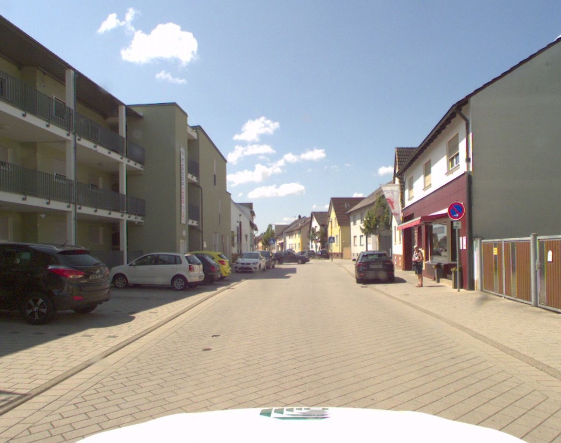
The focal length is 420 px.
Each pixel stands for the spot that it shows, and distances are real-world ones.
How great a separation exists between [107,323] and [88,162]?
17.0m

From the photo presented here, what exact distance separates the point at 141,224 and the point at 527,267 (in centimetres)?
2088

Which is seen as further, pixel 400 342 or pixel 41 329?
pixel 41 329

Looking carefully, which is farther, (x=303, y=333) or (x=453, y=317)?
(x=453, y=317)

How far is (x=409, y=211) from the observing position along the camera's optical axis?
25430 mm

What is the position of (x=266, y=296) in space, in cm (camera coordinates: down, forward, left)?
(245, 1375, 45)

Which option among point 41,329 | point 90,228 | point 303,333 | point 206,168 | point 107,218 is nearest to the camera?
point 303,333

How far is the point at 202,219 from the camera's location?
30331 mm

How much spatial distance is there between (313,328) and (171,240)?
19.0 m

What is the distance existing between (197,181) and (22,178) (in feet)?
41.6

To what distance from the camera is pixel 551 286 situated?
931 centimetres

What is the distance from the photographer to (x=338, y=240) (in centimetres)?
6666

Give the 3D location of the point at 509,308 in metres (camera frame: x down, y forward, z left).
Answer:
(2.05, 9.84, -5.45)

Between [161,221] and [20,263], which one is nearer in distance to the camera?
[20,263]

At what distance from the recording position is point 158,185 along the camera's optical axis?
84.1 feet

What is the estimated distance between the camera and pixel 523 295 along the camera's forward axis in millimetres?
10656

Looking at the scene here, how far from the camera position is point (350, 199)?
69.8 meters

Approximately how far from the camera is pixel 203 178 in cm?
3104

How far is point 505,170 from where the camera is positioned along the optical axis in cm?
1434

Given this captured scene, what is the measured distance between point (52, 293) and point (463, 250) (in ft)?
41.5

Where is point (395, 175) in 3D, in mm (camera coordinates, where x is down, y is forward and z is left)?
(-3517, 33689, -9111)

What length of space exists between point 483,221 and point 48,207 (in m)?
16.4

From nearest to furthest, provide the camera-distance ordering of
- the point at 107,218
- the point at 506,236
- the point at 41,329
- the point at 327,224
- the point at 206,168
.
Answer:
the point at 41,329, the point at 506,236, the point at 107,218, the point at 206,168, the point at 327,224
